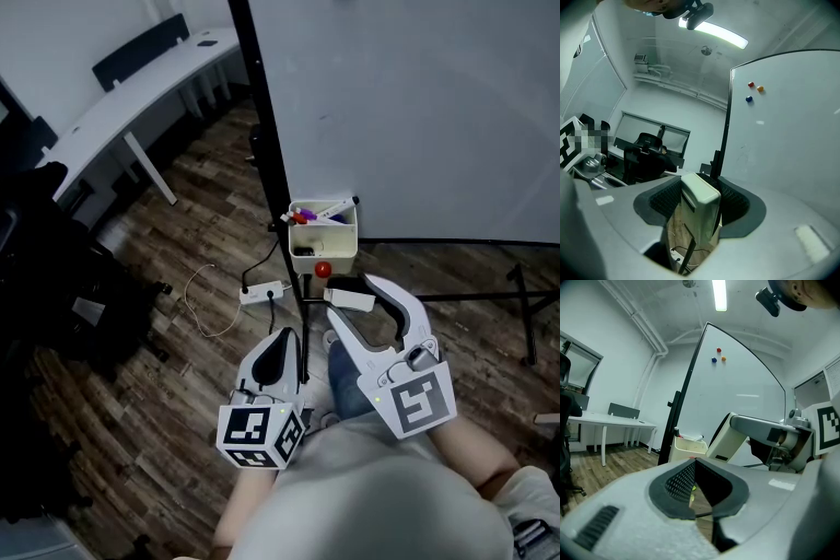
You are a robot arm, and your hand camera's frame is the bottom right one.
Out of the spot at x=726, y=408 and the spot at x=637, y=414, the one further from the camera is the spot at x=637, y=414.
From the lens, the spot at x=632, y=382 is about 1.50 m away.
The distance of the spot at x=726, y=408 from the spot at x=642, y=450 is about 2.34 m.
Of the spot at x=660, y=396 and the spot at x=742, y=374, the more remote from the camera is the spot at x=660, y=396.
The vector from the spot at x=742, y=374 to the spot at x=637, y=414 has a length of 2.40 m.
